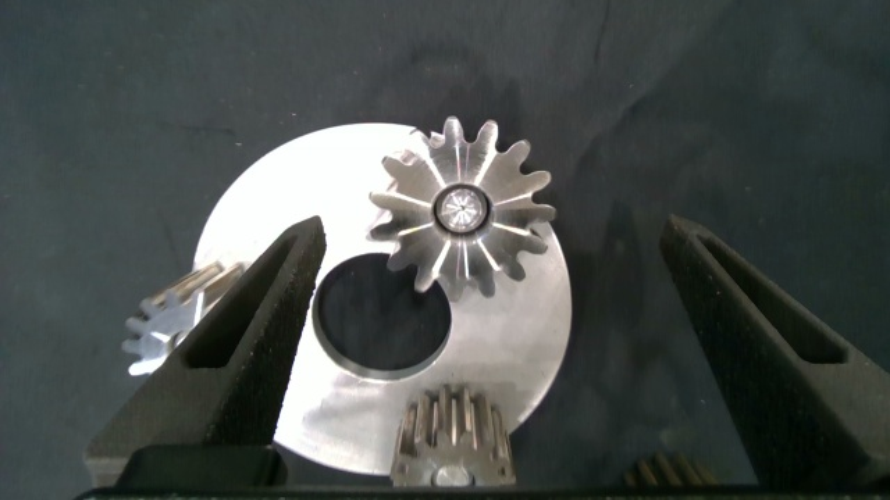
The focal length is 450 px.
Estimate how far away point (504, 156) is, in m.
0.116
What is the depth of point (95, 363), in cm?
17.6
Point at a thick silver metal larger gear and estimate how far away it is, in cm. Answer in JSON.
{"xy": [465, 210], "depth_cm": 11.7}
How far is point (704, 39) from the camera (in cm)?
14.4
